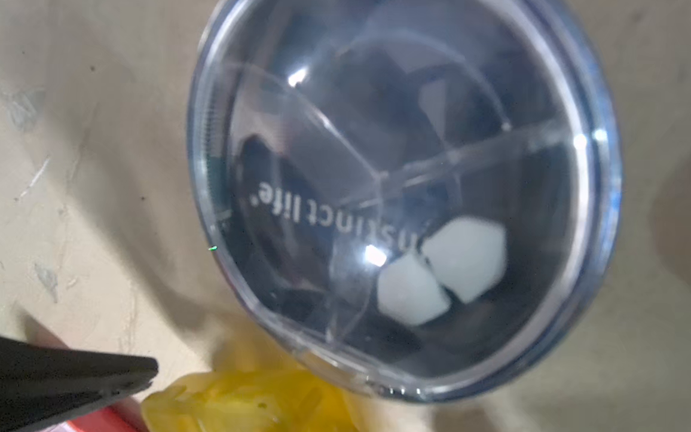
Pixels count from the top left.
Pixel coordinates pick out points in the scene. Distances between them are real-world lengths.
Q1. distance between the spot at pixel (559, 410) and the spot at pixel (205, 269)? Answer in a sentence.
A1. It's about 3.9 inches.

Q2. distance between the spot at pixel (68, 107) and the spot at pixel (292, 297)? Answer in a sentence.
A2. It's about 4.0 inches.

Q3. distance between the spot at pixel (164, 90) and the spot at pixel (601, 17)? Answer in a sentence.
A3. It's about 3.8 inches.

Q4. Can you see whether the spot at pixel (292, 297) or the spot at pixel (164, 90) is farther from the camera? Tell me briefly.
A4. Probably the spot at pixel (164, 90).

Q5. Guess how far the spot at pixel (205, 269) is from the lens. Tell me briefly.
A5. 4.8 inches or so.

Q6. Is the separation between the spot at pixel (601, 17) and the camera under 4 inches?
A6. Yep.

